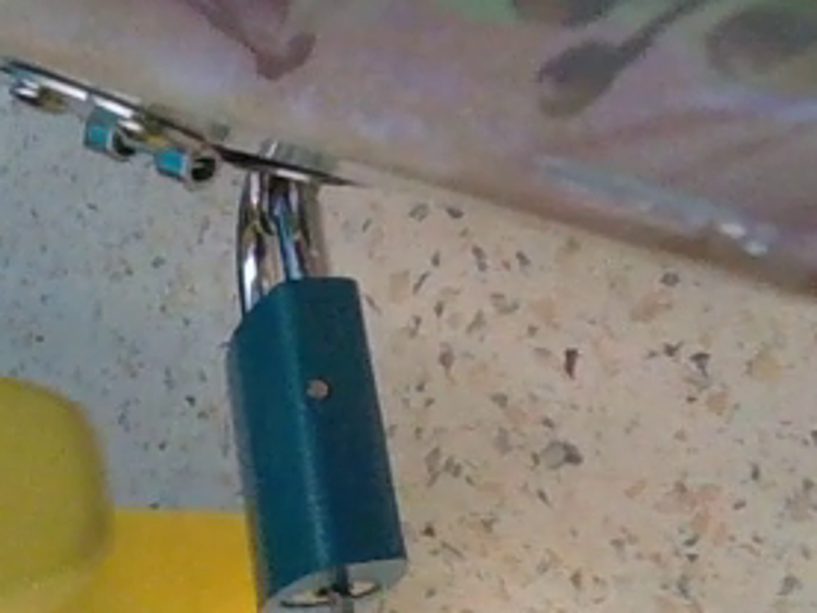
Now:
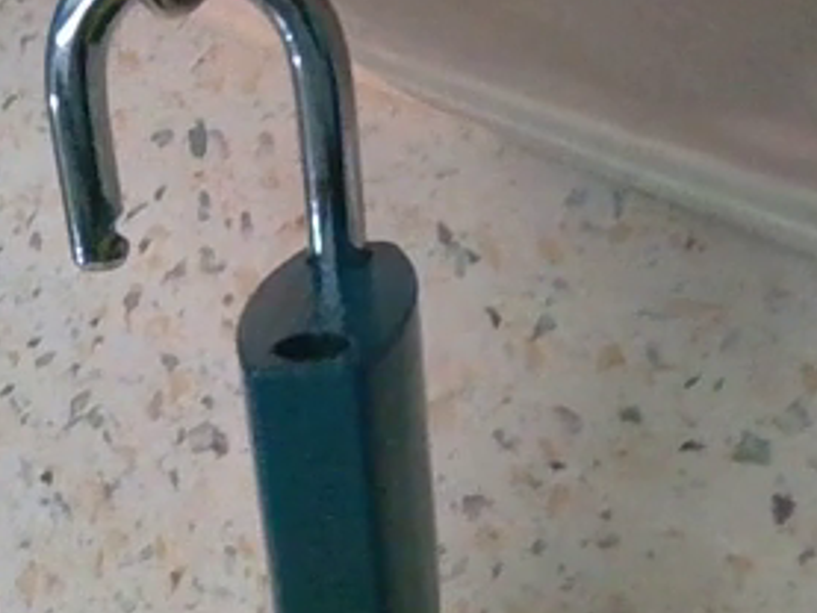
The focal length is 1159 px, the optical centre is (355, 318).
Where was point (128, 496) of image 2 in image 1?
[507, 525]
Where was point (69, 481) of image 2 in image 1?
[450, 528]
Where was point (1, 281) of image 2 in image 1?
hidden
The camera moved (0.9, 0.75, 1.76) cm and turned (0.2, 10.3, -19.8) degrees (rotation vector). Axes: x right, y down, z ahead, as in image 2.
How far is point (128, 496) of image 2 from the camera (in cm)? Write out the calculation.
Match in image 1: (507, 525)
Lens distortion: small
With the camera's turn undone = (507, 525) rotated by (-0.2, -10.3, 19.8) degrees = (222, 532)
Disparity in x = 222 - 128 = 94 px
Pixels from centre = 222 - 355 = -133 px
Depth = (focal length * move right - pixels from centre * move ahead) / disparity = (1159 * 0.9 - (-133) * 1.76) / 94 = (1043.1 - (-234.08)) / 94 = 1277.18 / 94 = 13.6 cm
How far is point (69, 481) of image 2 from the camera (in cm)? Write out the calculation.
Match in image 1: (450, 528)
Lens distortion: small
With the camera's turn undone = (450, 528) rotated by (-0.2, -10.3, 19.8) degrees = (167, 518)
Disparity in x = 167 - 69 = 98 px
Pixels from centre = 167 - 355 = -188 px
Depth = (focal length * move right - pixels from centre * move ahead) / disparity = (1159 * 0.9 - (-188) * 1.76) / 98 = (1043.1 - (-330.88)) / 98 = 1373.98 / 98 = 14.0 cm
